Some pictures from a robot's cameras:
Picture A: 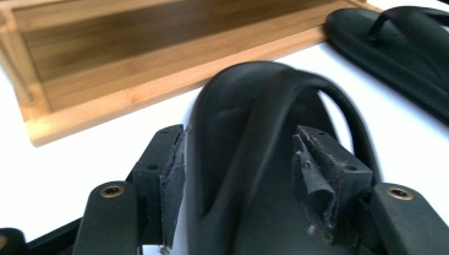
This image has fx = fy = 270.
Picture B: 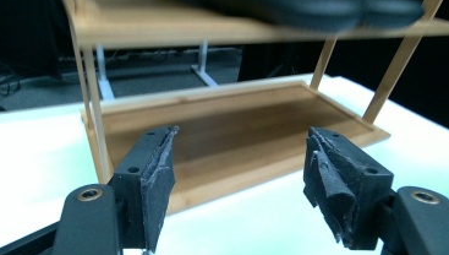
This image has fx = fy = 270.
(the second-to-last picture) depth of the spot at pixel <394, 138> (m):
0.239
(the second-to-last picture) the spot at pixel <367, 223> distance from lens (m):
0.070
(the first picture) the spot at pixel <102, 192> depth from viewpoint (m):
0.068
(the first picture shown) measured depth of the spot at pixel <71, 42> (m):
0.270
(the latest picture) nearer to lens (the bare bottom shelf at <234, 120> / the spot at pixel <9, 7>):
bare bottom shelf at <234, 120>
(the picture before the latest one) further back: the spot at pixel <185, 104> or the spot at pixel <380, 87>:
spot at pixel <380, 87>
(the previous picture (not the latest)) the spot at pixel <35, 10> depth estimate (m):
0.302
